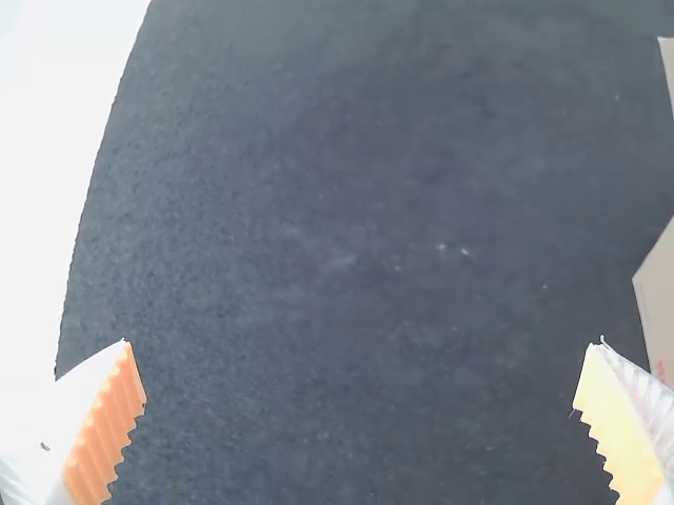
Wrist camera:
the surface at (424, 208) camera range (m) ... 0.429
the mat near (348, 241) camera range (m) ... 0.415
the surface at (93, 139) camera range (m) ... 0.485
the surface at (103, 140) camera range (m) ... 0.478
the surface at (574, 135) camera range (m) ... 0.469
